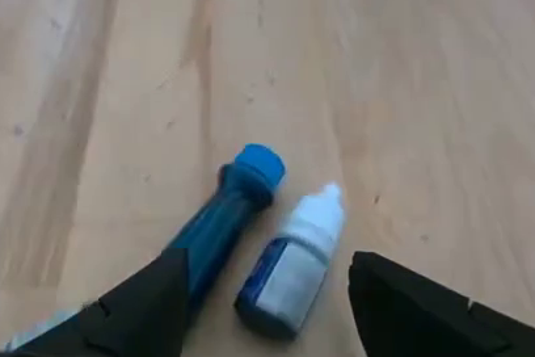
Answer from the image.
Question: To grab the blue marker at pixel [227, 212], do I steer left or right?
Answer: Left.

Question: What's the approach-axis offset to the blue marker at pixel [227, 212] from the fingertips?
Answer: Roughly 1.1 inches.

